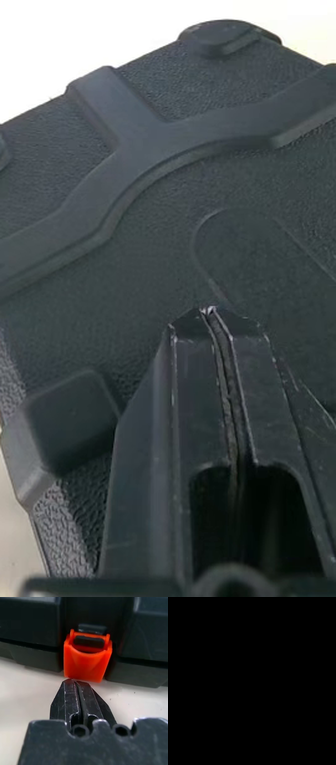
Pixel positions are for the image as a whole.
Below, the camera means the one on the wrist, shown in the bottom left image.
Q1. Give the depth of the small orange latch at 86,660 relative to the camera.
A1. Roughly 7.6 centimeters.

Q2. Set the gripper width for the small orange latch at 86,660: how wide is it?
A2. Around 2.6 centimeters, I'd say.

